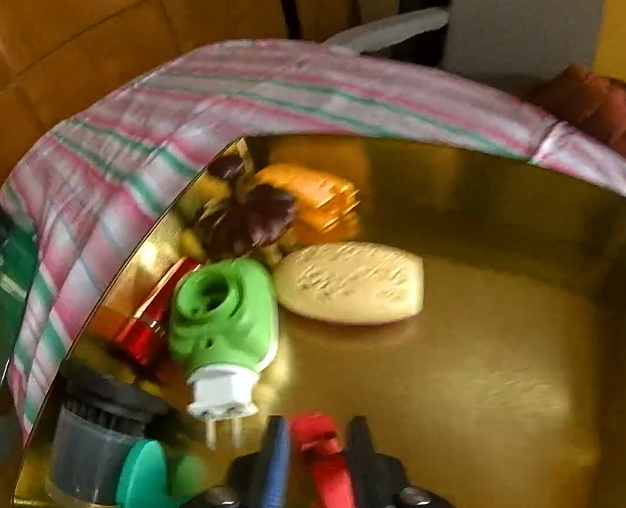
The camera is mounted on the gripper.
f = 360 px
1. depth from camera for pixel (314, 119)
14 inches.
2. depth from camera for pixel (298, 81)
17 inches.
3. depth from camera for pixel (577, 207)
7 inches.
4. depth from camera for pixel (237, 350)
6 inches.
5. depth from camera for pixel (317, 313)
7 inches.
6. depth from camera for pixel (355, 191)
9 inches.
